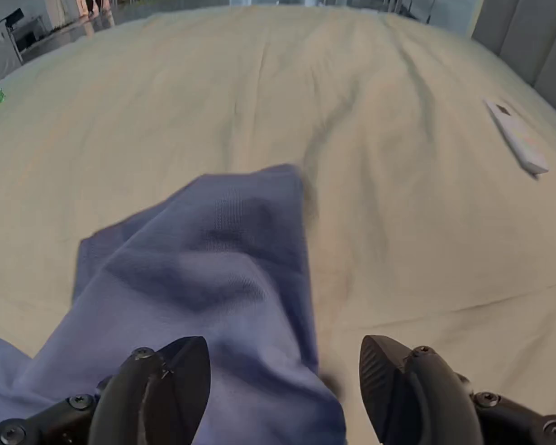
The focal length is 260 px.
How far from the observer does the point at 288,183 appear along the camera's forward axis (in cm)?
16.9

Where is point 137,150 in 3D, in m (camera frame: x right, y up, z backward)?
(-0.126, 0.064, -0.203)

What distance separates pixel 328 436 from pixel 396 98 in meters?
0.32

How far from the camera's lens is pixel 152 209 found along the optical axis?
16.9 centimetres

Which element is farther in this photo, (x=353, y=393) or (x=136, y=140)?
(x=136, y=140)

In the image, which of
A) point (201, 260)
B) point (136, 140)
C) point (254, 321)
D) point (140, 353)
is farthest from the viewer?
point (136, 140)

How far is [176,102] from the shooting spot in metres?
0.24

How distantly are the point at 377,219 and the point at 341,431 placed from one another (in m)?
0.14

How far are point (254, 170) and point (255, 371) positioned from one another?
14.1 centimetres

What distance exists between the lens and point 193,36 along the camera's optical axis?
0.37 meters

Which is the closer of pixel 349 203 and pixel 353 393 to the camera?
pixel 353 393

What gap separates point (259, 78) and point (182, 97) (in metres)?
0.09

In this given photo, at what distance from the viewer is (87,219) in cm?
16.5

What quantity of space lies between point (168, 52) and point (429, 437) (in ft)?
1.62

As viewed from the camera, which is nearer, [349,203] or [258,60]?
[349,203]

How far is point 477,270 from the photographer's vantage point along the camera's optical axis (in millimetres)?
144

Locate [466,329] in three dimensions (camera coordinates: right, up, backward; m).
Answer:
(0.117, -0.066, -0.123)

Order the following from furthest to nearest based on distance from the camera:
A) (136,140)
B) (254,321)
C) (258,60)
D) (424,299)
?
(258,60) → (136,140) → (254,321) → (424,299)

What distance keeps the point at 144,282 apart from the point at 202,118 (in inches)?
6.09

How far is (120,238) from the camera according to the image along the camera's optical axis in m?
0.16

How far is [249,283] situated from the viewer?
0.580 feet

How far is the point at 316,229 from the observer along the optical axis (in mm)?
161

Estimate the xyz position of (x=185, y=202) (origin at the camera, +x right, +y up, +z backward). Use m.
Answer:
(-0.062, 0.014, -0.166)
